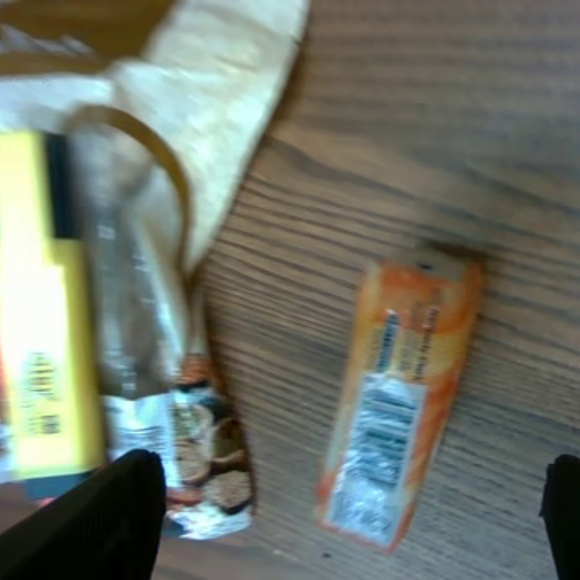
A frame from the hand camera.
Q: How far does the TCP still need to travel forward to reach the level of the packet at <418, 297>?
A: Around 0.038 m
